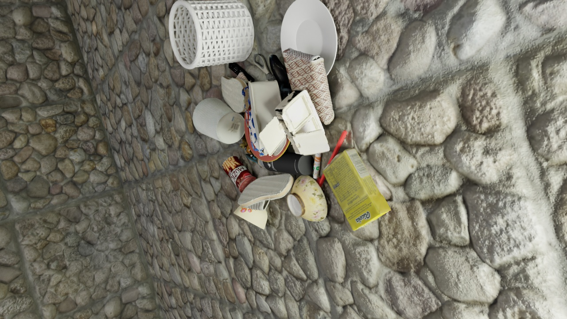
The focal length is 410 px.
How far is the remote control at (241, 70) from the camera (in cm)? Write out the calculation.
Opposite edges: (229, 63), (252, 81)
True size parallel to the image plane ≈ 9.4 cm
Size in the image = sqrt((252 - 229)^2 + (81 - 63)^2) = 29 px
Depth = focal length * true size / size in the image = 410 * 9.4 / 29 = 132.9 cm
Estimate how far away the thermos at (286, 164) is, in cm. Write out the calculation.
Opposite edges: (258, 160), (313, 169)
True size parallel to the image plane ≈ 16.6 cm
Size in the image = sqrt((313 - 258)^2 + (169 - 160)^2) = 56 px
Depth = focal length * true size / size in the image = 410 * 16.6 / 56 = 121.5 cm
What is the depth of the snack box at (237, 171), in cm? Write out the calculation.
Opposite edges: (225, 160), (248, 184)
True size parallel to the image plane ≈ 11.7 cm
Size in the image = sqrt((248 - 225)^2 + (184 - 160)^2) = 33 px
Depth = focal length * true size / size in the image = 410 * 11.7 / 33 = 145.4 cm
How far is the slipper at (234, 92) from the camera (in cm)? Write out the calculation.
Opposite edges: (240, 72), (240, 113)
True size parallel to the image plane ≈ 12.9 cm
Size in the image = 113 - 72 = 41 px
Depth = focal length * true size / size in the image = 410 * 12.9 / 41 = 129.0 cm
